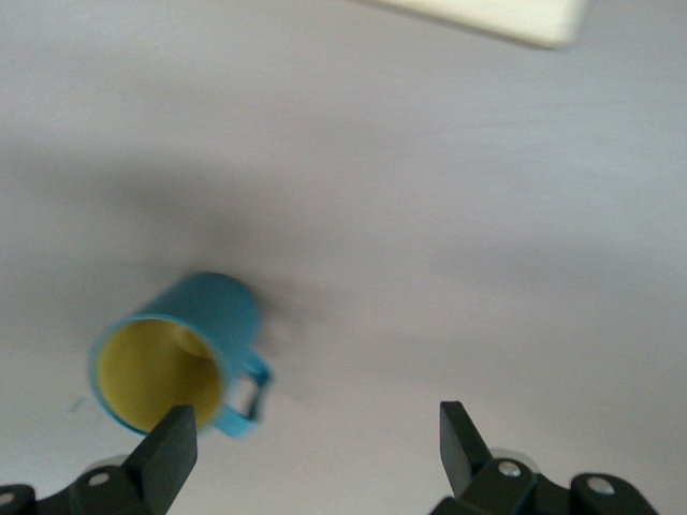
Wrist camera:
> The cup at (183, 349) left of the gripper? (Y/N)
Y
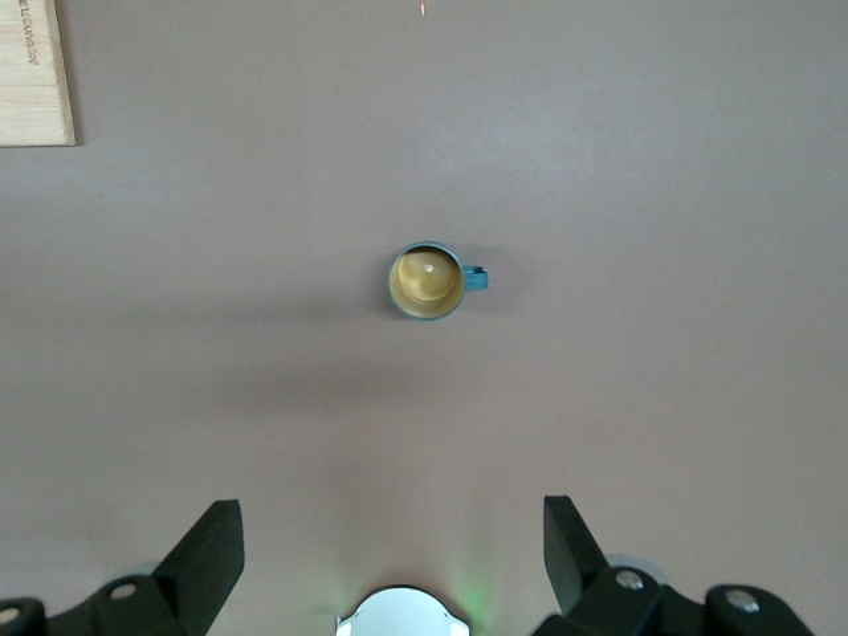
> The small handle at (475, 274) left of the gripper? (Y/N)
N
